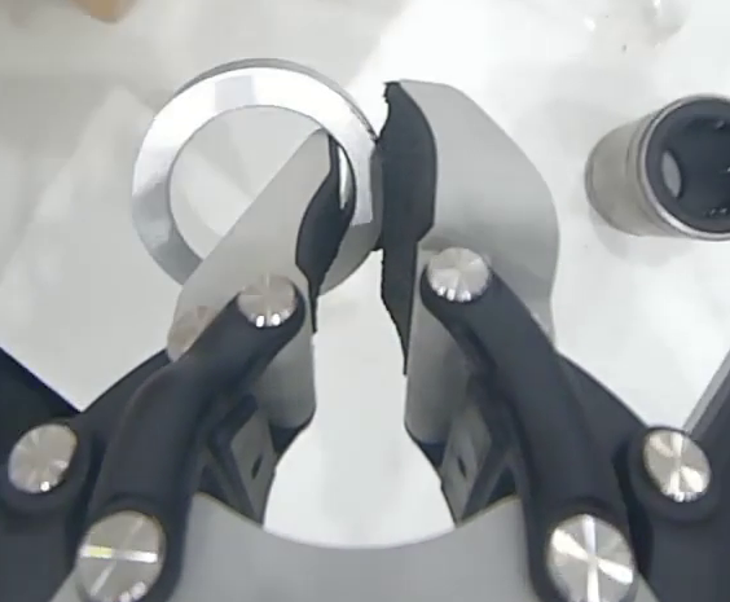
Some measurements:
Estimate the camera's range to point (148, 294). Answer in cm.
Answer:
30.2 cm.
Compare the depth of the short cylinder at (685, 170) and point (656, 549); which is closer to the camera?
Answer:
Point (656, 549).
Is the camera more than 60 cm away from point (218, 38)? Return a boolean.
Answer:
False
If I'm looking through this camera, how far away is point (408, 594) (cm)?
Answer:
6.5 cm.
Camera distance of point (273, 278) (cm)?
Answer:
9.1 cm.
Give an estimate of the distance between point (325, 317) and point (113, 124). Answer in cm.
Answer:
14.0 cm.
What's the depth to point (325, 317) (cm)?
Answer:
29.5 cm.
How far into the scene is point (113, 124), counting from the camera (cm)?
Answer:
29.5 cm.
